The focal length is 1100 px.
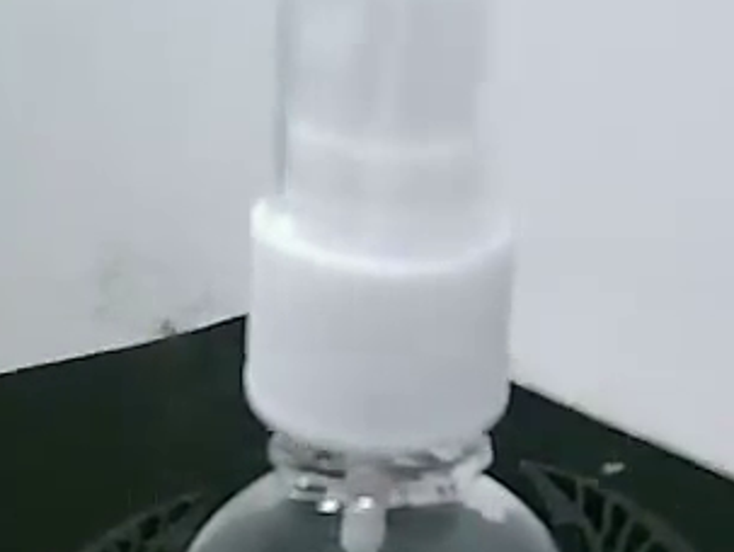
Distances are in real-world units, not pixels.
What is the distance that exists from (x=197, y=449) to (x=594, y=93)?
0.19 metres

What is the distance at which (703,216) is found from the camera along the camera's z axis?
0.37 metres

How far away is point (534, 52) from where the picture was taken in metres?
0.41

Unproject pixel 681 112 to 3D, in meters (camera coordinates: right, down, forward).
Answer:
(0.107, -0.056, 0.370)

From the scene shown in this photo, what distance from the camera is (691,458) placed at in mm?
358

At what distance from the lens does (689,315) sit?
0.38 meters

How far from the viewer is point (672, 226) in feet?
1.25

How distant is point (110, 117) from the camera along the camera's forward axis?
61.2 cm

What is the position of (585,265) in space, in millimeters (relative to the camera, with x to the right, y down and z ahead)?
(83, -4, 412)

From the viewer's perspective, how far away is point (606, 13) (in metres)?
0.38

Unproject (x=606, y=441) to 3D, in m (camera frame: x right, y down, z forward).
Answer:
(0.082, 0.057, 0.368)

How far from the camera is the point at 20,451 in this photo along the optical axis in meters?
0.34

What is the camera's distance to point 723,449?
37.9 cm
